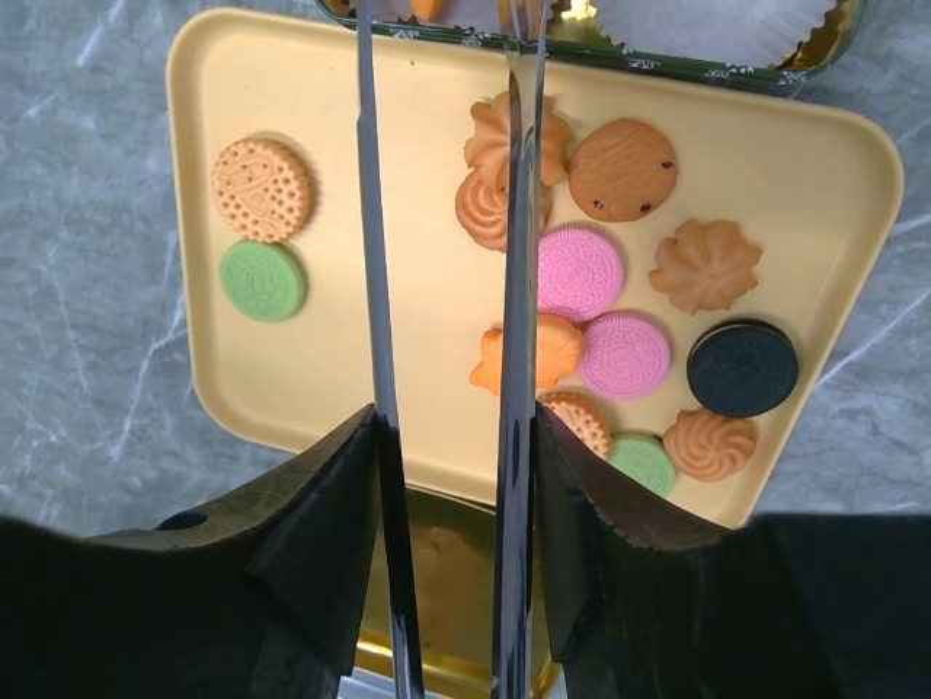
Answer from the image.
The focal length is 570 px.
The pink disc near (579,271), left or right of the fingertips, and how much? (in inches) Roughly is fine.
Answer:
2 in right, approximately.
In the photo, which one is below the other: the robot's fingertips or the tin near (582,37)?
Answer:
In the photo, the robot's fingertips are below the tin near (582,37).
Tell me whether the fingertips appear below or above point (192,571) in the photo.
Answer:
In the photo, the fingertips are above point (192,571).
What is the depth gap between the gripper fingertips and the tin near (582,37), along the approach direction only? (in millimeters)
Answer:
134 mm ahead.
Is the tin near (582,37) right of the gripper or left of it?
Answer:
I'd say right.
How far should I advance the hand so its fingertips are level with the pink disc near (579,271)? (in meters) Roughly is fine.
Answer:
Around 0.11 m forward.
